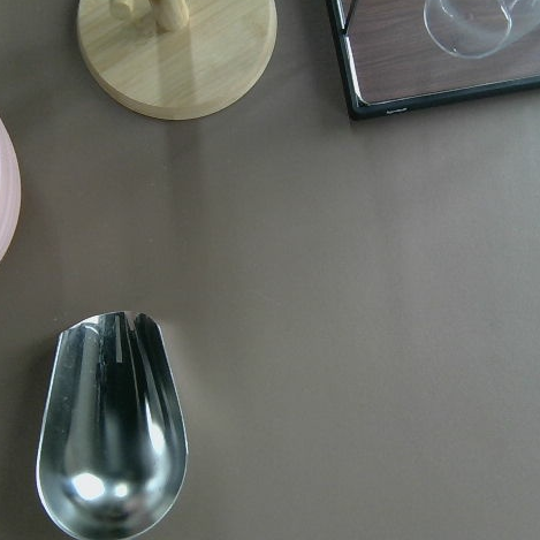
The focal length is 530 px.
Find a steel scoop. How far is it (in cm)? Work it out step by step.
Position in the image: (111, 470)
Opposite edges: (43, 426), (183, 426)
Apparent size = 183 - 43 = 140 px
Real size: about 9.3 cm
Depth = focal length * real size / apparent size = 530 * 9.3 / 140 = 35.2 cm
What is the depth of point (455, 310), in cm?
40.0
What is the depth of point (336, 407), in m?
0.39
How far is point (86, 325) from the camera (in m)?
0.38
